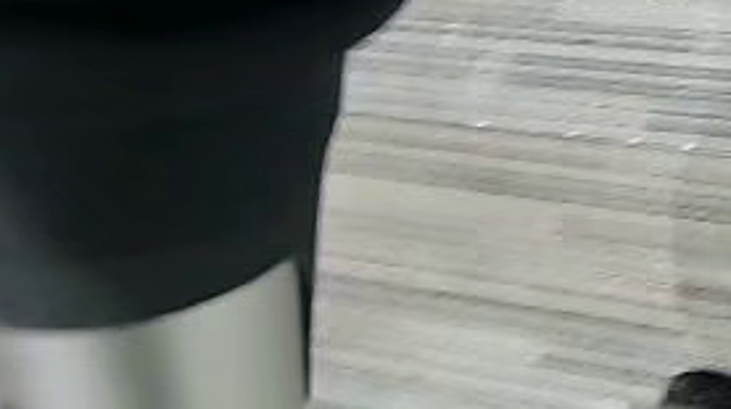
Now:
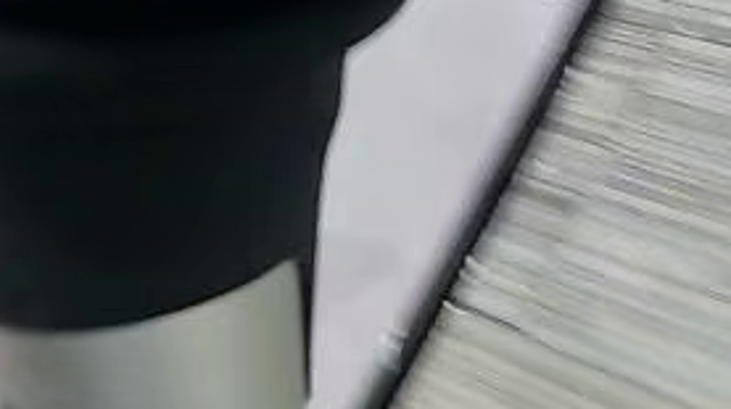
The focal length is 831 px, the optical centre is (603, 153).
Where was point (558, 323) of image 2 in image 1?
hidden
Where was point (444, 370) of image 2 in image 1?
hidden
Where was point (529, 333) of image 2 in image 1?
hidden
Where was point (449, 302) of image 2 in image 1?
hidden
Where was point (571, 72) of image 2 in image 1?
out of view
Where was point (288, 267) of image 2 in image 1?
on the gripper
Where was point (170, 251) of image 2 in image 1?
on the gripper
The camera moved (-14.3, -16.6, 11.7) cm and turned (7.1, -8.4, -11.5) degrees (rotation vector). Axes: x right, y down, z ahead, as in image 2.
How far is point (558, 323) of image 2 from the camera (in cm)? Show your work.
Same point in image 1: hidden, so can't triangulate
Estimated depth ≈ 72.7 cm
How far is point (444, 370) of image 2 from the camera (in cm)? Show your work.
Same point in image 1: hidden, so can't triangulate
Estimated depth ≈ 73.5 cm
